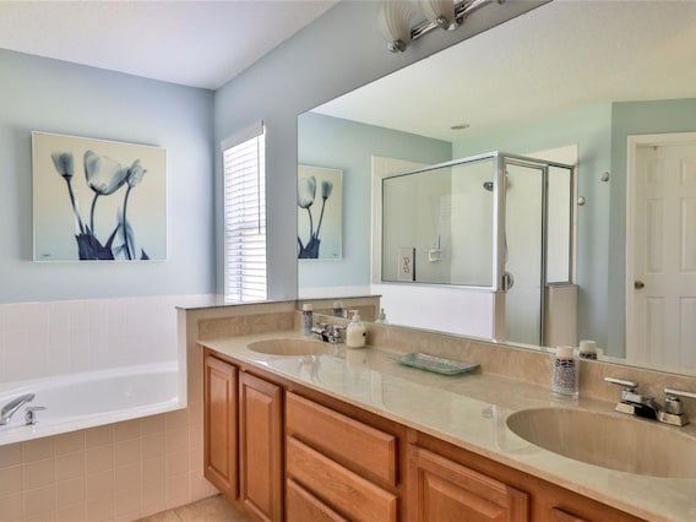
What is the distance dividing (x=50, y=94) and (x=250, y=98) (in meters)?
1.23

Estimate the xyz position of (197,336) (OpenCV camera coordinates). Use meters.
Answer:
(-0.79, 0.40, 2.46)

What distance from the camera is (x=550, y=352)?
1.48 m

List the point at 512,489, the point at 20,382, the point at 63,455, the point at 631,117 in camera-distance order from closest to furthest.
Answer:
1. the point at 512,489
2. the point at 631,117
3. the point at 63,455
4. the point at 20,382

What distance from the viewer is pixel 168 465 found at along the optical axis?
2.44 meters

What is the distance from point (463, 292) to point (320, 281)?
0.95 m

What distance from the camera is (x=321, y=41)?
95.8 inches

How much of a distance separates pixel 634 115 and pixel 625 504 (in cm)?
106

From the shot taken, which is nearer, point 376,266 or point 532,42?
point 532,42

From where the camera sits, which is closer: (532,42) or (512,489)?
(512,489)

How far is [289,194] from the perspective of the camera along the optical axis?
272 centimetres

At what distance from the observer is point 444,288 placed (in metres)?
1.92

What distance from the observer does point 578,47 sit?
1427 millimetres

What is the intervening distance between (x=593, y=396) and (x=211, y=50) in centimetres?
271

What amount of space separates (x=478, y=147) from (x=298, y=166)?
46.4 inches

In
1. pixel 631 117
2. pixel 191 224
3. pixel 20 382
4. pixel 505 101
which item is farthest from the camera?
pixel 191 224

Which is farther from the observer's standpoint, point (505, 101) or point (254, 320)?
point (254, 320)

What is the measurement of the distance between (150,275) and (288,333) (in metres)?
1.34

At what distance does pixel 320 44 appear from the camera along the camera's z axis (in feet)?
8.02

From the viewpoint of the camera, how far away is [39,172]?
9.45 feet

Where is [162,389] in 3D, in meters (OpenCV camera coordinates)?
(-1.25, 0.86, 3.14)

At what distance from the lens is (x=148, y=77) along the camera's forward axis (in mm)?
3263

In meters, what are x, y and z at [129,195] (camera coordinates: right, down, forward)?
(-1.50, -0.45, 3.20)
